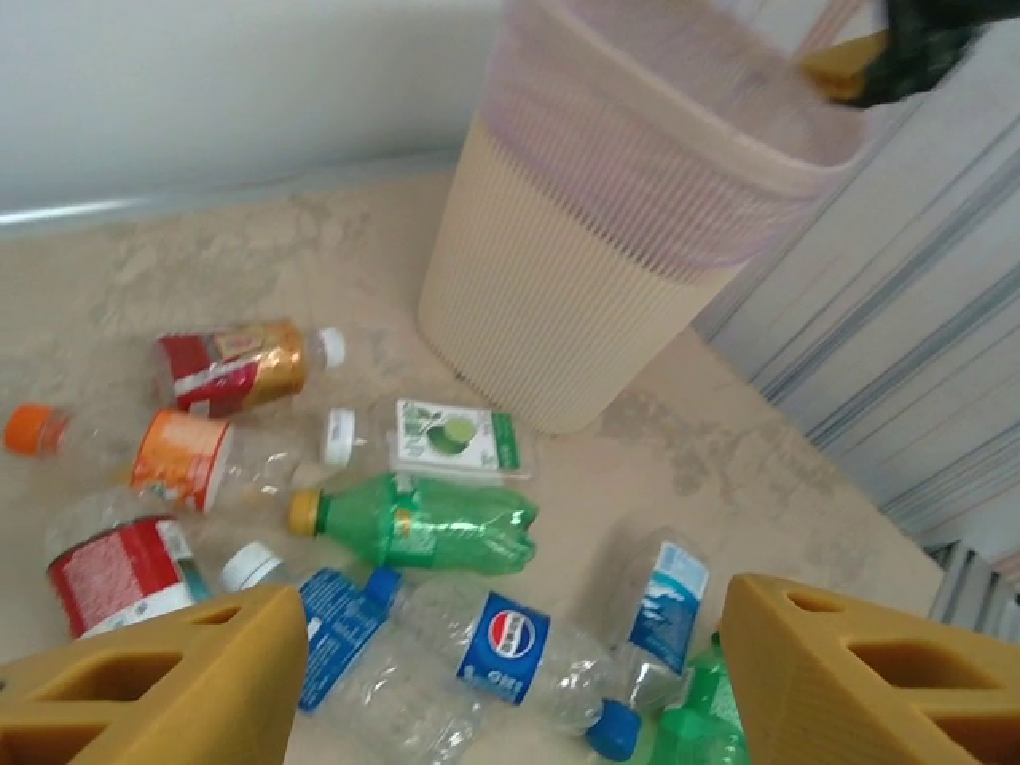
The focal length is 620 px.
The longest measurement of the Pepsi bottle at pixel (536, 662) is around 187 mm.
Seen from the camera, the white cap at pixel (252, 561) lies at a depth of 348 mm.
To fit around the Pepsi bottle at pixel (536, 662), the fingers should spread 52 mm.
Looking at the Pepsi bottle at pixel (536, 662) and the red label at pixel (121, 569), what sits nearer the lens is the red label.
